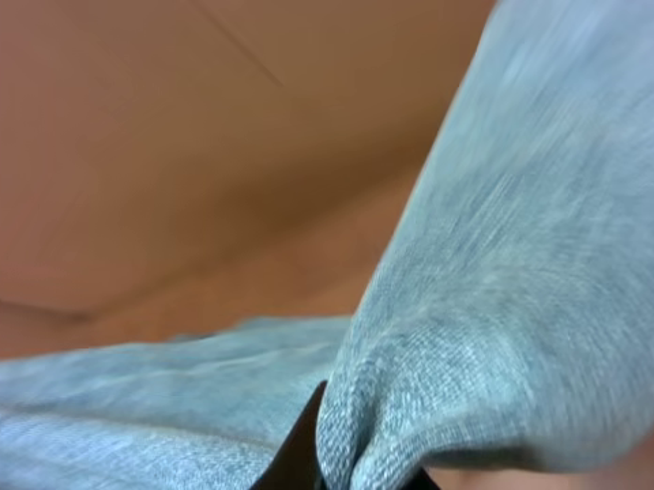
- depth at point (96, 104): 20 inches
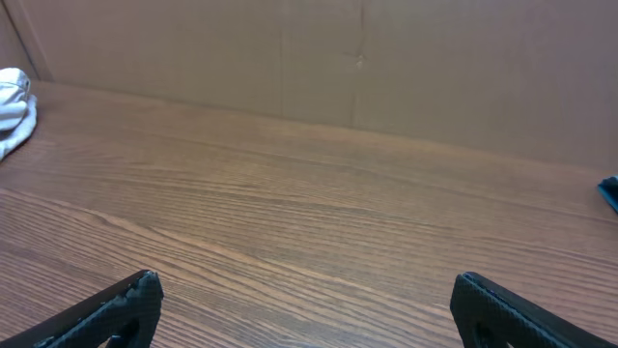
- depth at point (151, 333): 4 inches
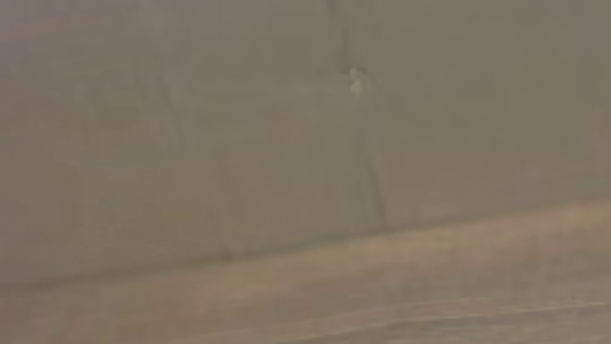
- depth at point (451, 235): 24 inches
